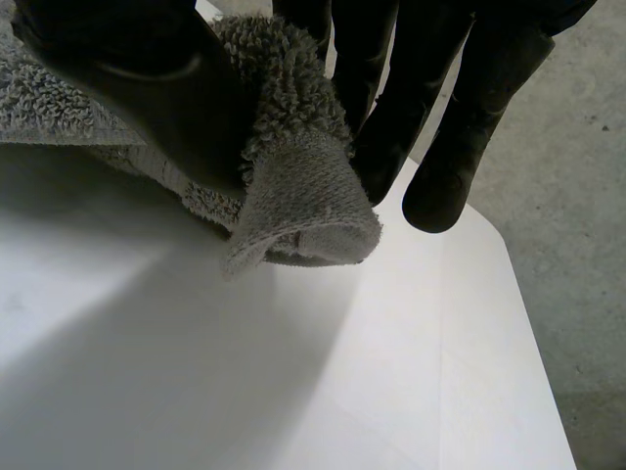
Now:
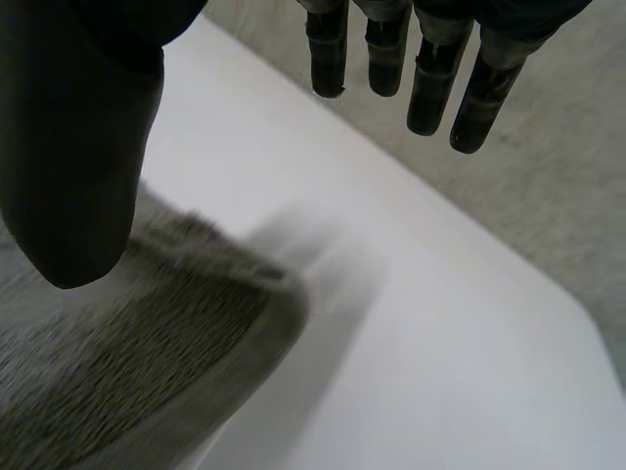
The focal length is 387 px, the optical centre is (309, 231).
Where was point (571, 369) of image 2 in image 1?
[479, 256]
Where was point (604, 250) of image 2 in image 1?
[510, 180]
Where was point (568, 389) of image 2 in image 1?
[474, 264]
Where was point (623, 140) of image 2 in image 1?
[521, 90]
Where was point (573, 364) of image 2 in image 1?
[481, 254]
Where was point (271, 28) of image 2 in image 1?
out of view
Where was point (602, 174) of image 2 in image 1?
[507, 118]
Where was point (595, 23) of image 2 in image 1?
out of view
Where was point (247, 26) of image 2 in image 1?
out of view
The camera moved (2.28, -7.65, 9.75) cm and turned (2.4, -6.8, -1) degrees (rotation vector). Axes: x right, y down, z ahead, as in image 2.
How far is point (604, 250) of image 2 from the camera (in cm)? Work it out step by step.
In image 1: (510, 180)
Lens distortion: small
With the camera's turn undone = (510, 180) rotated by (-2.4, 6.8, 1) degrees = (572, 197)
Disparity in y = 197 - 250 = -53 px
Pixels from centre = 197 - 231 = -34 px
Depth = (focal length · move down - pixels from centre · move ahead) / disparity = (387 · (-7.65) - (-34) · 9.75) / (-53) = (-2960.55 - (-331.5)) / (-53) = -2629.05 / (-53) = 49.6 cm
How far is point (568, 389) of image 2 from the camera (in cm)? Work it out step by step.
In image 1: (474, 264)
Lens distortion: small
With the camera's turn undone = (474, 264) rotated by (-2.4, 6.8, 1) degrees = (532, 286)
Disparity in y = 286 - 389 = -103 px
Pixels from centre = 286 - 231 = 55 px
Depth = (focal length · move down - pixels from centre · move ahead) / disparity = (387 · (-7.65) - 55 · 9.75) / (-103) = (-2960.55 - 536.25) / (-103) = -3496.8 / (-103) = 33.9 cm
